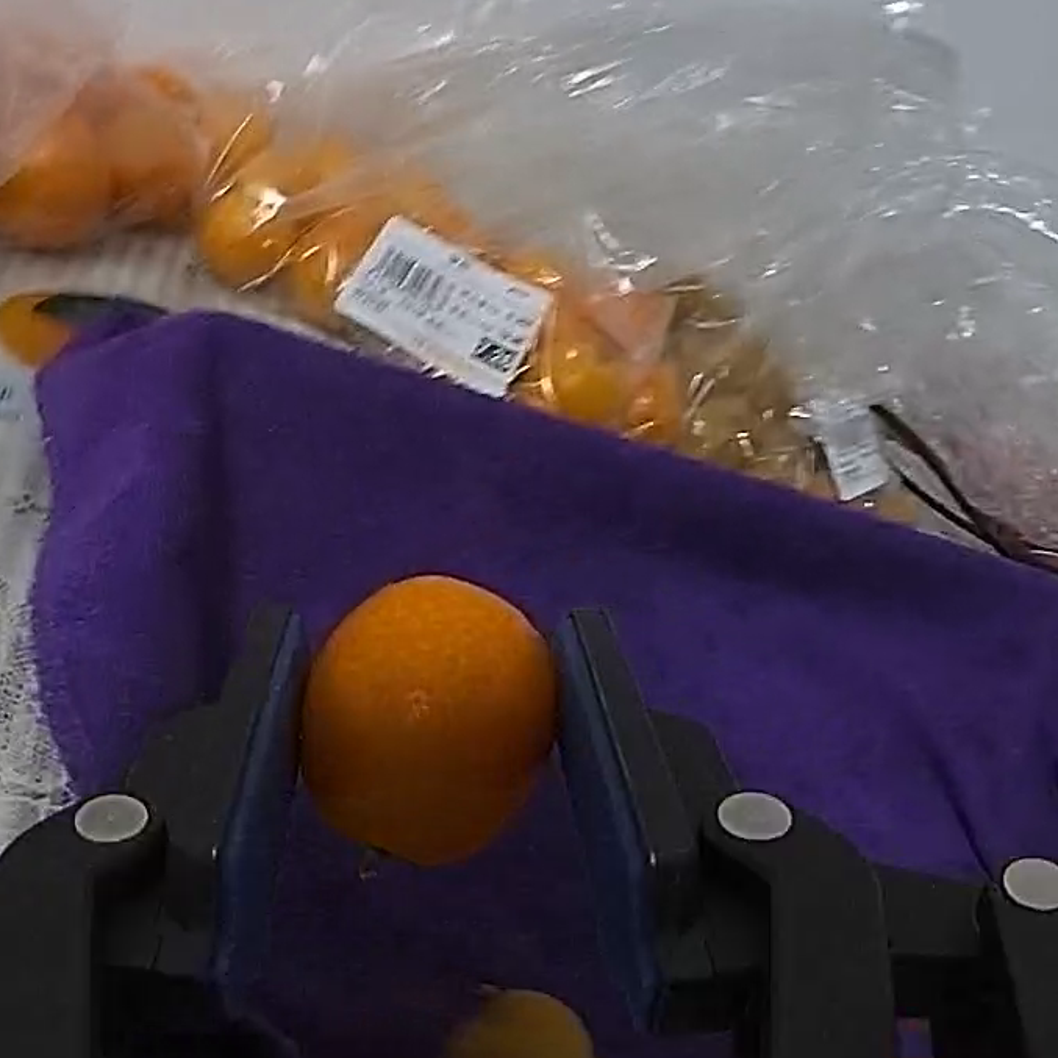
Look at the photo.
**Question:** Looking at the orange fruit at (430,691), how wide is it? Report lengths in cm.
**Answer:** ~3.0 cm

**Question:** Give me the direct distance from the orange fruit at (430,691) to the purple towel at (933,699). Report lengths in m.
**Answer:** ~0.229 m

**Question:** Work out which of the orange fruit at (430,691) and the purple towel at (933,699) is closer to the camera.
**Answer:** the orange fruit

